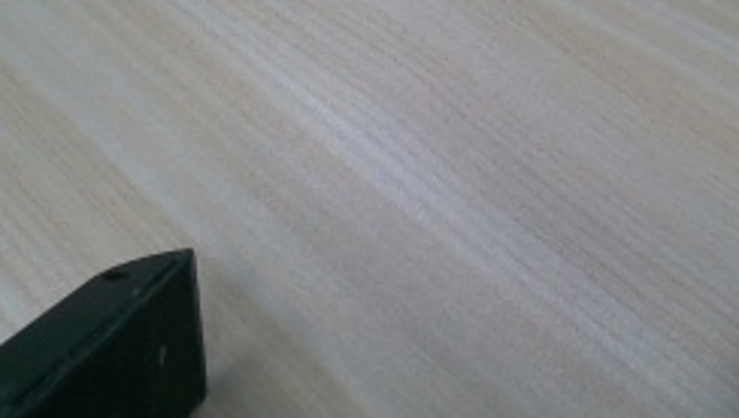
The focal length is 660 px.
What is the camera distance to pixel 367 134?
12.0 cm

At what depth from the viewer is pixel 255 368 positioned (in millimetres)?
102

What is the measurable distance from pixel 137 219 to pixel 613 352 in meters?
0.081

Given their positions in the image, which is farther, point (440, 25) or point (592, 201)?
point (440, 25)

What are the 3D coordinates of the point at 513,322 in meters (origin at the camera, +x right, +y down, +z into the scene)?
(0.022, 0.018, 0.100)

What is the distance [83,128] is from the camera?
128 mm

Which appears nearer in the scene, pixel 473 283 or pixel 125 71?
pixel 473 283

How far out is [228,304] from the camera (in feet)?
0.352

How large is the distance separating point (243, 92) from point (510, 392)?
7.4cm

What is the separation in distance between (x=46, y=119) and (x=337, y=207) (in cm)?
5.9

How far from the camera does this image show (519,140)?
0.116 meters

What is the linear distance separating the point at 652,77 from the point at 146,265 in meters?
0.094

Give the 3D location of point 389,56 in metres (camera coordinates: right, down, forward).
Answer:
(0.004, -0.030, 0.129)

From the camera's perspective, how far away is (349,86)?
126 mm

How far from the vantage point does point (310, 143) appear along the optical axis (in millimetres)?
121

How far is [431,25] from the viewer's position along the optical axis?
0.432ft

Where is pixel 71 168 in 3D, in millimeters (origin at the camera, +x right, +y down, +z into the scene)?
(-52, -7, 124)

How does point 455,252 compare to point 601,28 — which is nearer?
point 455,252

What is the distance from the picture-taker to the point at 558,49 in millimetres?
126

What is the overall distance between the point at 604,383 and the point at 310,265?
0.050 metres

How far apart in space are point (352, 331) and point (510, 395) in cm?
2.6
